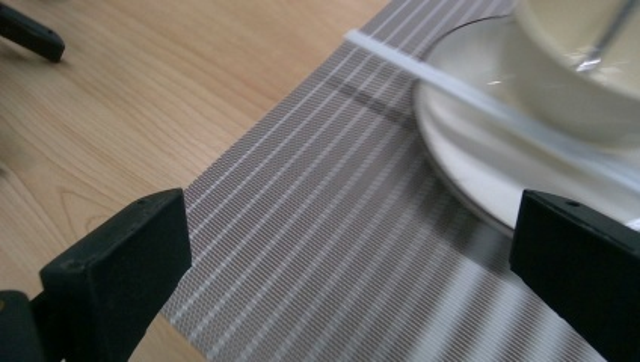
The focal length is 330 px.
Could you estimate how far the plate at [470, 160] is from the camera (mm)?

The depth is 202 mm.

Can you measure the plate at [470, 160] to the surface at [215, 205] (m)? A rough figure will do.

Best guess: 0.16 m.

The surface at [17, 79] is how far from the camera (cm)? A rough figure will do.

24 cm, roughly.

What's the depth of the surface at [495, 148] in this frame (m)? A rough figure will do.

It's about 0.21 m away.

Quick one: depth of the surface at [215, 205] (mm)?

Approximately 191 mm.

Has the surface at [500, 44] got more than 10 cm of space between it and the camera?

yes

